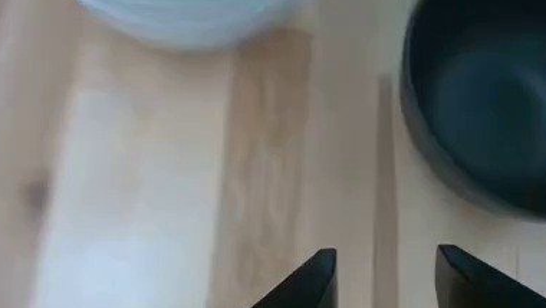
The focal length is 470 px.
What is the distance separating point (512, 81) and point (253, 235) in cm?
18.7

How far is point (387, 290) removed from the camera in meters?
0.254

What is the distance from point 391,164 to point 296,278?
7.95 inches

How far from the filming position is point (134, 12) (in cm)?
23.7

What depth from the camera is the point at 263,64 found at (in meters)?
0.293

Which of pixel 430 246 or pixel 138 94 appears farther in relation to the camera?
pixel 138 94

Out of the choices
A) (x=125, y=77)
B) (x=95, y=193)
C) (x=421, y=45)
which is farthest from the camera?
(x=125, y=77)

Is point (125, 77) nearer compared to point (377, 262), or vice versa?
point (377, 262)

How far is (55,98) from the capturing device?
28.4cm

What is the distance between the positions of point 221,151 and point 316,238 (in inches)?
2.91

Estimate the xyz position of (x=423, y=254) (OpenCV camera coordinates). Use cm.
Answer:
(8.8, 5.8, 26.0)

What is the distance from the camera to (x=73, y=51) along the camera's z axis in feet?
0.962

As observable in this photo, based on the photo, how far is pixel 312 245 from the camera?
0.261 m

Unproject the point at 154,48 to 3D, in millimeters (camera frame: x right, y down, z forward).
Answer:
(-69, -62, 295)

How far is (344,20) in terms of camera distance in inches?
11.94

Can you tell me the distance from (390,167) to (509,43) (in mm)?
108

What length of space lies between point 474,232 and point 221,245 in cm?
14.9

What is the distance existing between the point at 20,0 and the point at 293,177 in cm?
19.1

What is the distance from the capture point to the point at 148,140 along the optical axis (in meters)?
0.278

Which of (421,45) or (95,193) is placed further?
(95,193)

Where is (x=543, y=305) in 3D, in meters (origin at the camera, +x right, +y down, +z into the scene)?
(0.043, 0.024, 0.067)

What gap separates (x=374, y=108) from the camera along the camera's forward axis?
28.6 centimetres

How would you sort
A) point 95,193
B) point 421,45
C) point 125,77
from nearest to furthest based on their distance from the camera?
point 421,45 < point 95,193 < point 125,77
